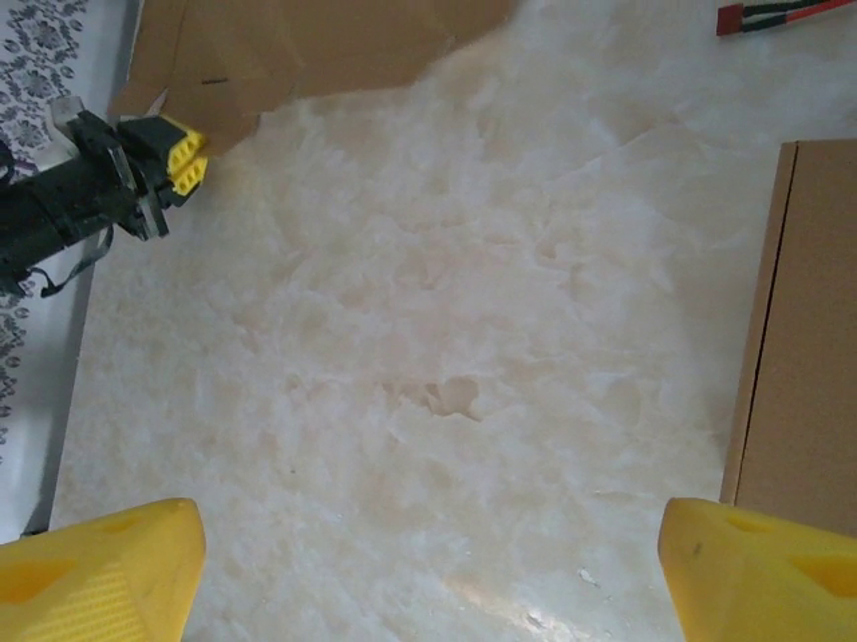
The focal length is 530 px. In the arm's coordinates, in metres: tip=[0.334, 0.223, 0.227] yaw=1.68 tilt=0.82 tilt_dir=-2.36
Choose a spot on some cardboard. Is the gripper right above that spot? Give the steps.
Cardboard: at (793, 448)
Where the gripper would land: (661, 449)
Gap right in the picture: about 0.057 m
Gap up in the picture: about 0.005 m
Picture right, in the arm's axes = (cos(yaw), sin(yaw)) = (cos(1.68), sin(1.68)) = (-0.109, 0.994)
Picture up, in the arm's axes = (-sin(yaw), cos(yaw)) = (-0.994, -0.109)
Move = gap right * picture right + gap up * picture up = 0.057 * (-0.109, 0.994) + 0.005 * (-0.994, -0.109) = (-0.011, 0.056) m
New position = tip + move = (0.334, 0.223) + (-0.011, 0.056) = (0.323, 0.279) m
Distance to move = sqrt((-0.011)^2 + 0.056^2) = 0.057 m
Lined up (within 0.02 m)? 0.057 >= 0.02, so no
